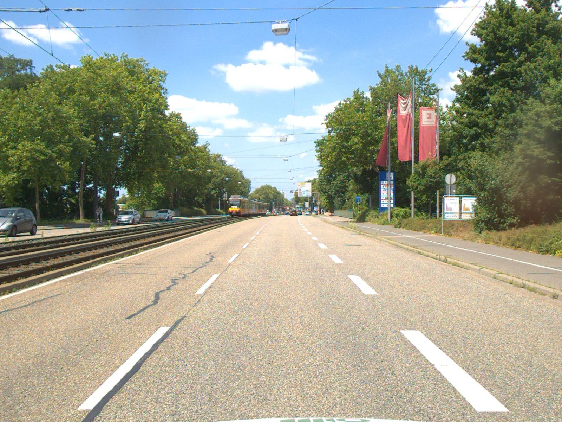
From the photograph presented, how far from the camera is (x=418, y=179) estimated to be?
33.8 metres

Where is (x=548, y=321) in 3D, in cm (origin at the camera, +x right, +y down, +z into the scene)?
(364, 144, 764)

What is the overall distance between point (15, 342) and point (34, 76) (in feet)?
199

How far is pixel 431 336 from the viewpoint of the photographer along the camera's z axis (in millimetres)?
6732

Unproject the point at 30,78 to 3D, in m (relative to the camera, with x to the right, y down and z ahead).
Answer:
(-26.40, -13.31, 60.34)

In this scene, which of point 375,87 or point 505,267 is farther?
point 375,87

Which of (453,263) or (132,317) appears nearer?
(132,317)

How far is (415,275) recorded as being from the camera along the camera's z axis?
12882 mm

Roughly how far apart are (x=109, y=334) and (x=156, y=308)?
178 cm

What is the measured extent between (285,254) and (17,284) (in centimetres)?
960

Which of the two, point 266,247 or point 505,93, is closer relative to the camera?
point 266,247

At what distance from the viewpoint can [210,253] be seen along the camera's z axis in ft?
62.9

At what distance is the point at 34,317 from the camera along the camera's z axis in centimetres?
793

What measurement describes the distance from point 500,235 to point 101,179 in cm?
5981

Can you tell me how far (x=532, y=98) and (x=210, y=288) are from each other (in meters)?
26.3

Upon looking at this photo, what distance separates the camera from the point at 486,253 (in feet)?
56.9

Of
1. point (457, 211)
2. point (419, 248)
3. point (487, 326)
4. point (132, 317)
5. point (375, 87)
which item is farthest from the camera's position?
point (375, 87)

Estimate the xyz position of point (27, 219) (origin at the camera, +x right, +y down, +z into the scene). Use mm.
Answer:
(-14734, 480, 33417)

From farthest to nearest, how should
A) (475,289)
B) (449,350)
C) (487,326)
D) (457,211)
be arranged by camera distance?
1. (457,211)
2. (475,289)
3. (487,326)
4. (449,350)

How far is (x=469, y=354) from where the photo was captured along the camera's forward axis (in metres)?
6.00

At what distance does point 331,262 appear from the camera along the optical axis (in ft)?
52.4

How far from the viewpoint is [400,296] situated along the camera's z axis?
9874 millimetres

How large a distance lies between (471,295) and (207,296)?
4624 mm
